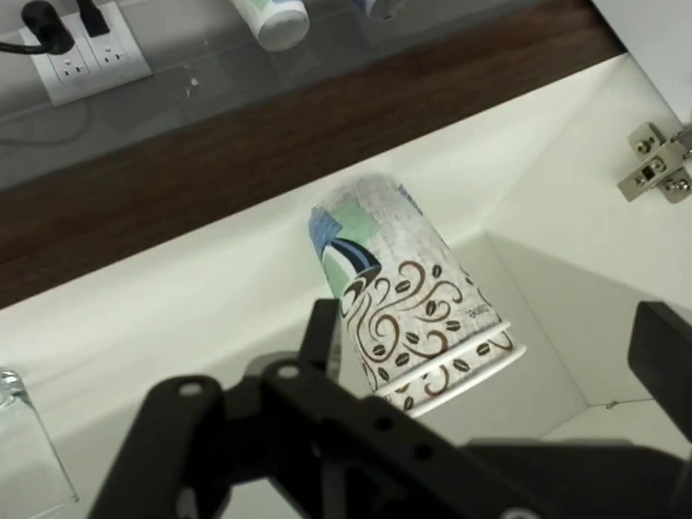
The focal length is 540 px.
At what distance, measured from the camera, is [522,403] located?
0.566 metres

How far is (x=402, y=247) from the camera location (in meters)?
0.280

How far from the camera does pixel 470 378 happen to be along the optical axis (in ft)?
0.828

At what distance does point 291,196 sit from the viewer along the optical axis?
29.0 cm

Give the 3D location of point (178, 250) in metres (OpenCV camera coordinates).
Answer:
(-0.085, -0.004, 0.284)

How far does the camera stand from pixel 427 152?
328mm

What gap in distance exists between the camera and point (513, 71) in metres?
0.324

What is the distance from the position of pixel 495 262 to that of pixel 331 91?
37.2 centimetres

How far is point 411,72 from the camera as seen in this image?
0.314 m

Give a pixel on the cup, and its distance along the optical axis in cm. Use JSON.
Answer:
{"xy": [456, 369], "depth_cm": 25.7}

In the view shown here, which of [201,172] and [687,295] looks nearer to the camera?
[201,172]

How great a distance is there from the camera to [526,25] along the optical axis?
0.336 m

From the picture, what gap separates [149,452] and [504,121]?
0.314 metres

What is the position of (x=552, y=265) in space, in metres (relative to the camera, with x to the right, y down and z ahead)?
(0.208, 0.006, 0.531)

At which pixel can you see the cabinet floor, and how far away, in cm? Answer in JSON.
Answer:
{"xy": [467, 414], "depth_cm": 55.7}

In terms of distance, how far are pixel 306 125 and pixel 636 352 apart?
0.204 meters

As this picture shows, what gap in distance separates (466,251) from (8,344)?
45.5cm

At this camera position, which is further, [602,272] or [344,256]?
[602,272]

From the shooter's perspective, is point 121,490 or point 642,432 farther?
point 642,432
